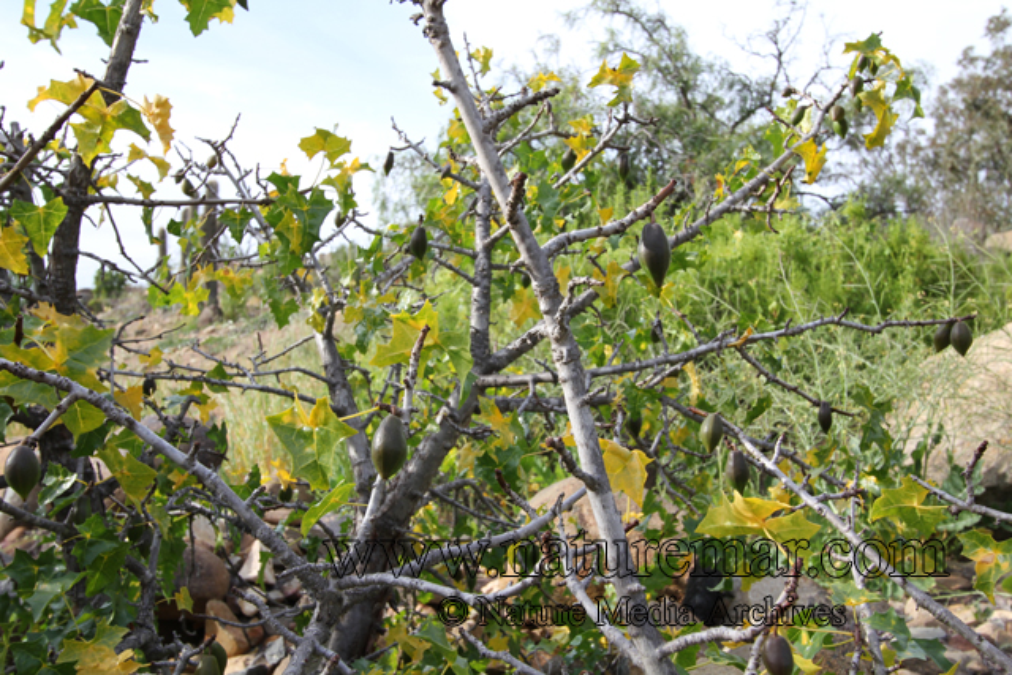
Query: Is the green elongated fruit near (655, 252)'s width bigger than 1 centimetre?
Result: yes
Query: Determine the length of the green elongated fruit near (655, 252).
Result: Roughly 4.5 centimetres.
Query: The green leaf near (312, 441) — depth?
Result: That's 59.3 centimetres.
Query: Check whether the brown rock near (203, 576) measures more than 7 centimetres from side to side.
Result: yes
